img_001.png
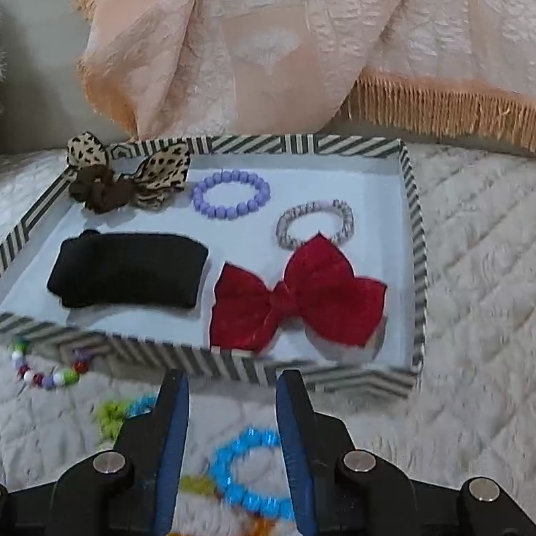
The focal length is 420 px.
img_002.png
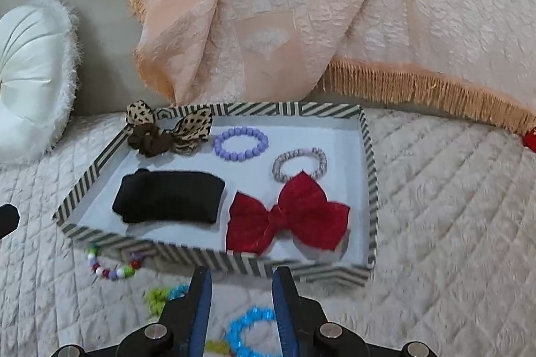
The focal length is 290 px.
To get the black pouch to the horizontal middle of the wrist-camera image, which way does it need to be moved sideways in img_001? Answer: right
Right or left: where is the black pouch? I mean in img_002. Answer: left
